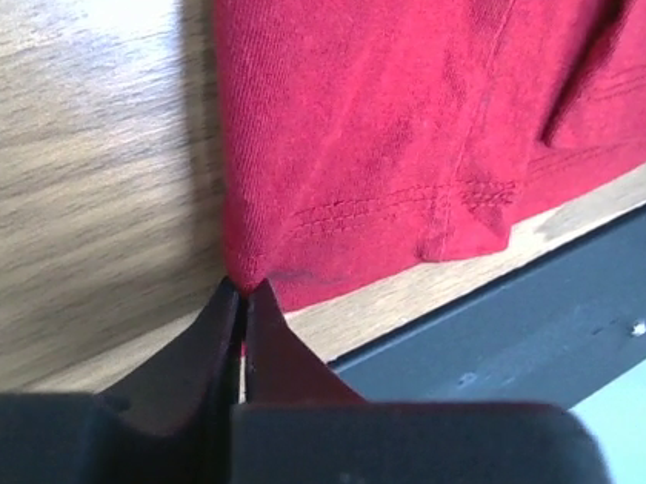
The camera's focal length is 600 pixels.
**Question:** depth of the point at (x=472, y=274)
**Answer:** Estimated at 8.6in.

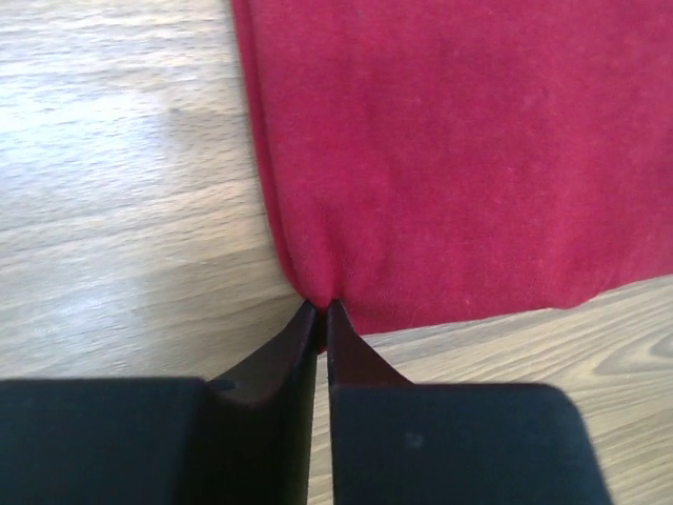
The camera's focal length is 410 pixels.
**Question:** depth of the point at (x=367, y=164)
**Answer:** Estimated at 5.7in.

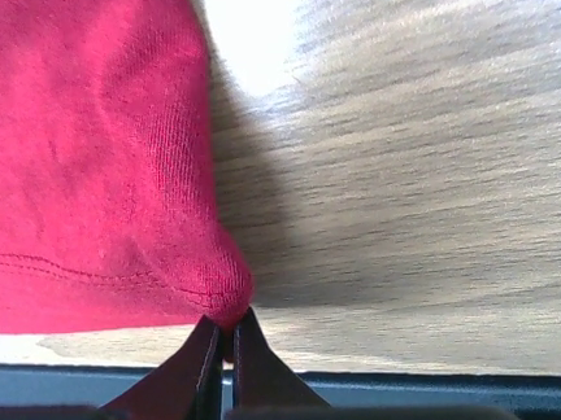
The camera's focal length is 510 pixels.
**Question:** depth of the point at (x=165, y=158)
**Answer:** Estimated at 4.3in.

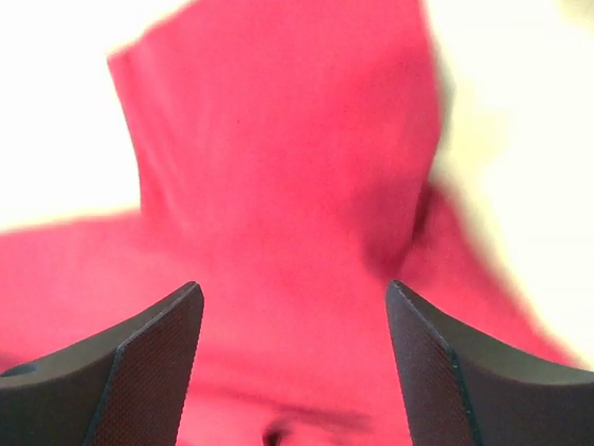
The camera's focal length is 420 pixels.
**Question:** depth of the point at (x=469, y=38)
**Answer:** Estimated at 7.3in.

